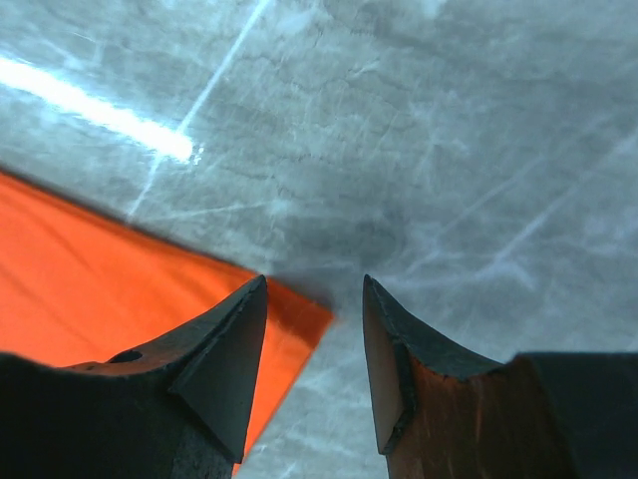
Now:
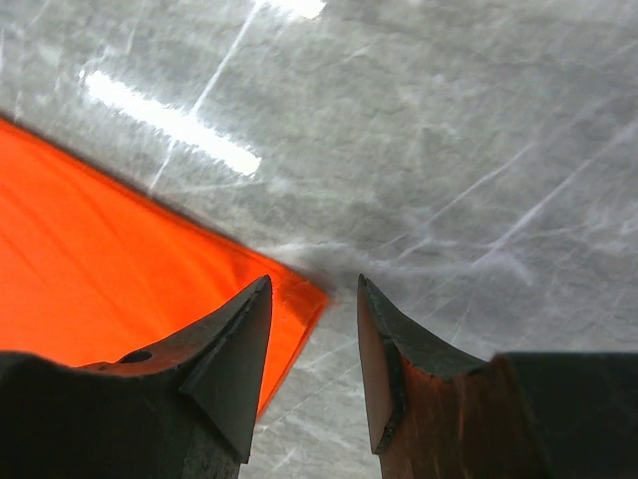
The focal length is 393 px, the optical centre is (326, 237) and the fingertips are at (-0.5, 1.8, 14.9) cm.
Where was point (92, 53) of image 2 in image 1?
[48, 64]
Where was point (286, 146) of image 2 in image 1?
[288, 165]
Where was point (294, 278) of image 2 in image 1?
[297, 299]
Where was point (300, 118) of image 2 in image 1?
[303, 136]
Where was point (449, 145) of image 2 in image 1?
[459, 160]
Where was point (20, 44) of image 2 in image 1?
out of view
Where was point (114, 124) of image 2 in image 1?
[82, 146]
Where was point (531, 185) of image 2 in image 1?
[537, 196]
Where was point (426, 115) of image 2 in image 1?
[437, 131]
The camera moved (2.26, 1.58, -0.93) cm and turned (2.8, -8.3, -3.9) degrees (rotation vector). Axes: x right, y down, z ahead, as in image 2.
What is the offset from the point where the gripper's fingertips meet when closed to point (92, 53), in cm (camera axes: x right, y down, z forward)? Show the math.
Match in image 1: (48, 64)
Lens distortion: small
Corrected for the turn = (48, 64) rotated by (-2.8, 8.3, 3.9) degrees = (140, 85)
Disparity in x = 140 - 92 = 48 px
Pixels from centre = 140 - 326 = -186 px
Depth = (focal length * move right - pixels from centre * move ahead) / disparity = (393 * 2.26 - (-186) * (-0.93)) / 48 = (888.18 - 172.98) / 48 = 715.2 / 48 = 14.9 cm
Right of the camera ≈ -9.0 cm
Down from the camera ≈ -7.1 cm
Offset = (right, down, depth) - fingertips = (-9.0, -7.1, 14.9) - (-0.5, 1.8, 14.9) = (-8.5, -8.9, 0.0) cm
Between the fingers? no
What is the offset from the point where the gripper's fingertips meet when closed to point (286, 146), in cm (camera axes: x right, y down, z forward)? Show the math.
Match in image 1: (288, 165)
Lens distortion: small
Corrected for the turn = (288, 165) rotated by (-2.8, 8.3, 3.9) degrees = (349, 184)
Disparity in x = 349 - 286 = 63 px
Pixels from centre = 349 - 326 = 23 px
Depth = (focal length * move right - pixels from centre * move ahead) / disparity = (393 * 2.26 - 23 * (-0.93)) / 63 = (888.18 - (-21.39)) / 63 = 909.57 / 63 = 14.4 cm
Right of the camera = (x - centre x) * depth / focal length = (286 - 326) * 14.4 / 393 = -1.5 cm
Down from the camera = (y - centre y) * depth / focal length = (146 - 237) * 14.4 / 393 = -3.3 cm
Offset = (right, down, depth) - fingertips = (-1.5, -3.3, 14.4) - (-0.5, 1.8, 14.9) = (-1.0, -5.1, -0.5) cm
Between the fingers? no
